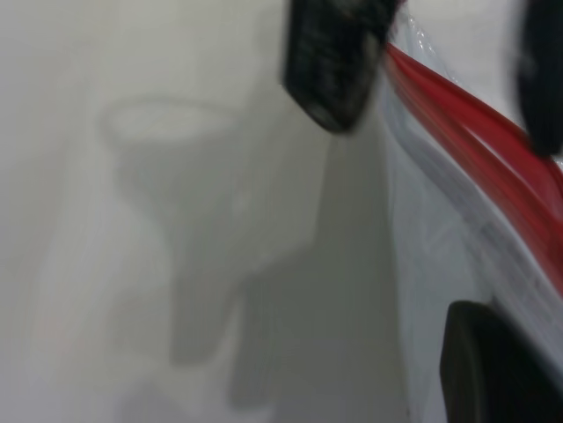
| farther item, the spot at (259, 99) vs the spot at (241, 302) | The spot at (259, 99) |
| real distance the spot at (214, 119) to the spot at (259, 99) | 0.036 meters |
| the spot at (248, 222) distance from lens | 0.311 meters |
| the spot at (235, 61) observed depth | 0.373 meters |
